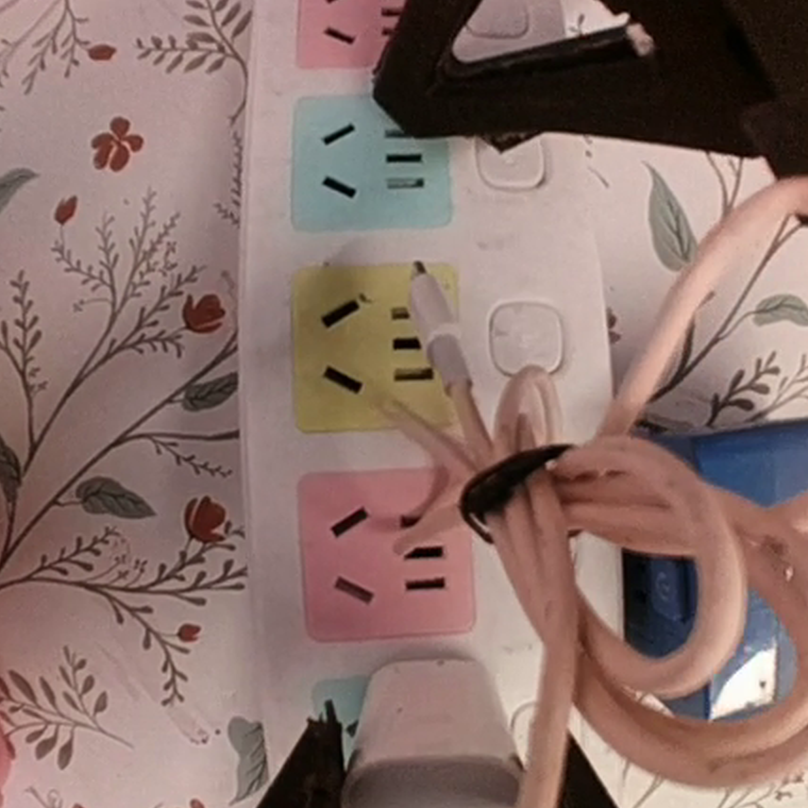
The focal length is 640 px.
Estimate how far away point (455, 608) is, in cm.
12.3
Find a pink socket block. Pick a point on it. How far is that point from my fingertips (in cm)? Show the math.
Where the fingertips would meet: pixel (438, 749), depth ≈ 9.4 cm
Pink socket block: pixel (369, 591), depth ≈ 12.2 cm
Ahead = object depth - fingertip depth = 12.2 - 9.4 = 2.8 cm
Right of the fingertips ≈ -1.3 cm
Down from the fingertips ≈ -1.9 cm
Straight-line distance = √(ahead² + right² + down²) = √(2.8² + (-1.3)² + (-1.9)²) = 3.6 cm
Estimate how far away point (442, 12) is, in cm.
9.5
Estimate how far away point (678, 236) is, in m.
0.170
